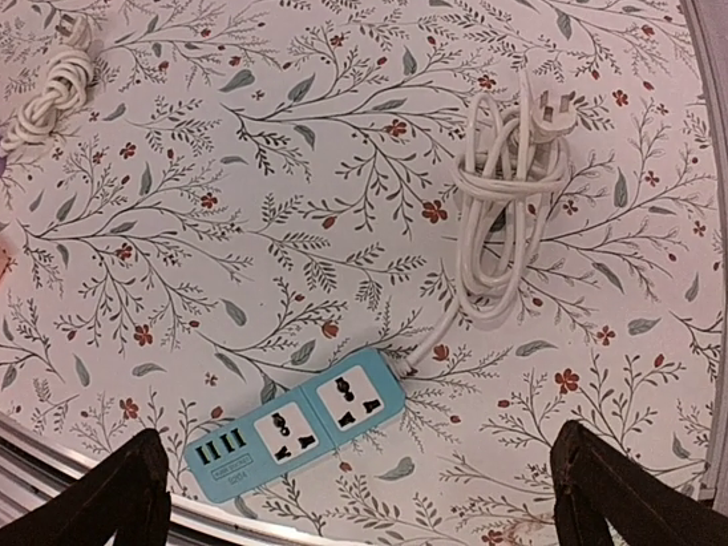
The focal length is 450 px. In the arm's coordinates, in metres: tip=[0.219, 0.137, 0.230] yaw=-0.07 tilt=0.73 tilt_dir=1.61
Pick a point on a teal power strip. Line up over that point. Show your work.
Teal power strip: pixel (354, 396)
Spot straight below the gripper: (387, 392)
Error right in the picture ≈ -0.021 m
Error up in the picture ≈ -0.001 m
Picture right, in the arm's axes = (cos(yaw), sin(yaw)) = (cos(-0.07), sin(-0.07)) = (0.998, -0.070)
Picture up, in the arm's axes = (-sin(yaw), cos(yaw)) = (0.070, 0.998)
Move = error right × picture right + error up × picture up = -0.021 × (0.998, -0.070) + (-0.001) × (0.070, 0.998) = (-0.021, 0.000) m
Goal = tip + move = (0.219, 0.137) + (-0.021, 0.000) = (0.198, 0.137) m
Distance to move = √((-0.021)² + 0.000²) = 0.021 m
Lined up already (within 0.02 m)? 0.021 ≥ 0.02, so no
